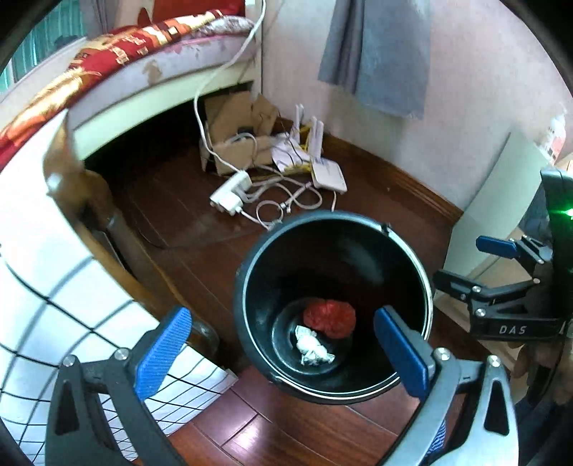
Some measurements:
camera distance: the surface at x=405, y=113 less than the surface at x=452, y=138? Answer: yes
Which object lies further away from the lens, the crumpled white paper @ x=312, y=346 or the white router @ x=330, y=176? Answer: the white router
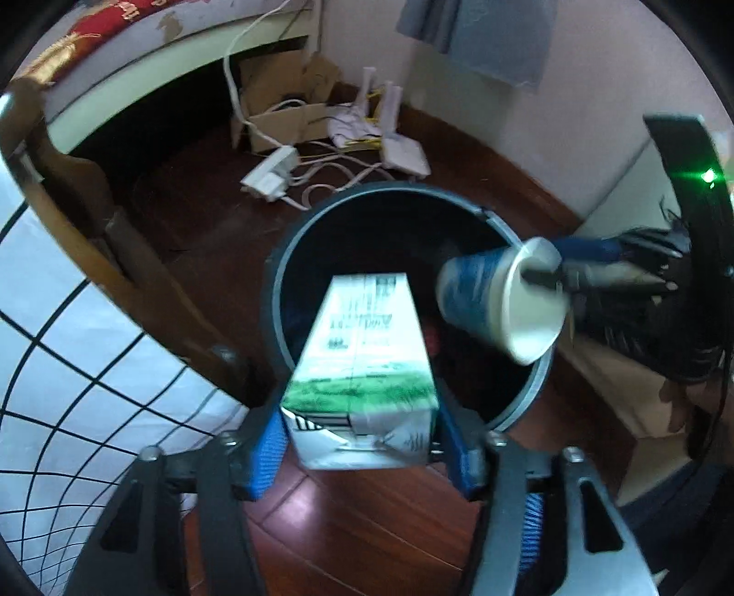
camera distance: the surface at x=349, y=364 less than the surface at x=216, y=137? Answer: yes
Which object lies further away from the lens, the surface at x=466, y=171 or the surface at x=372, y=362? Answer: the surface at x=466, y=171
